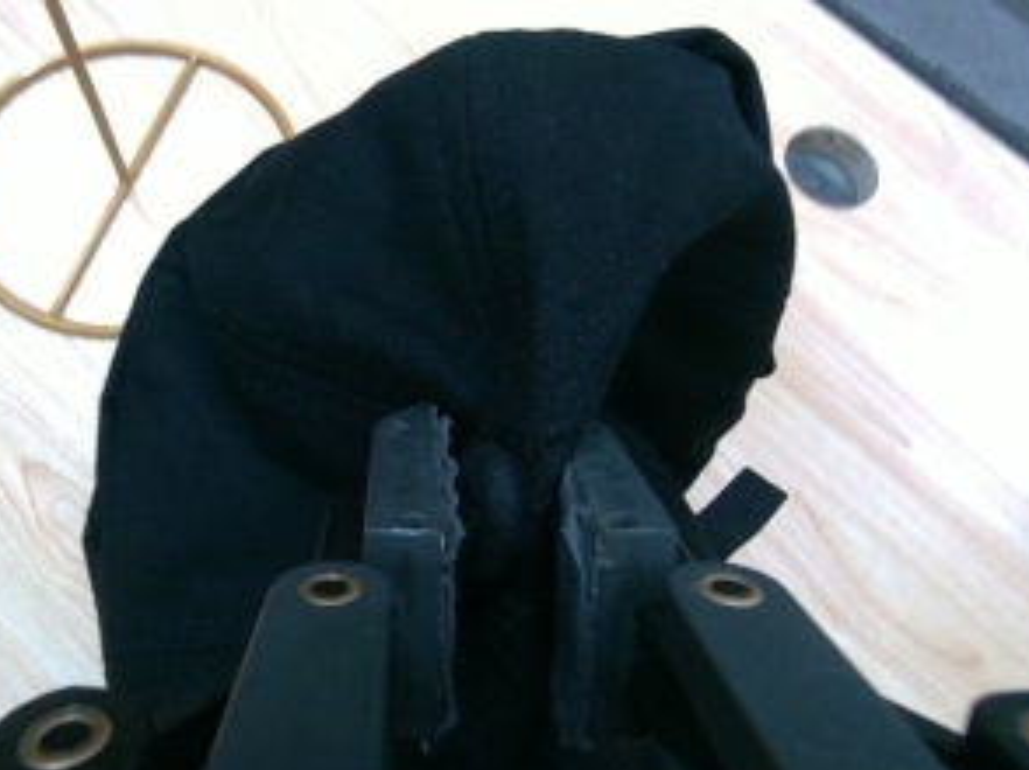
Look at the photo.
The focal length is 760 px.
(1) Along the viewing direction, how far away is the black cap? Give it in mm.
Solution: 99
(2) width check, the disc vs 20mm: is it wider
Solution: yes
(3) What depth would a depth sensor at the camera report for the disc? Give it in mm.
Solution: 390
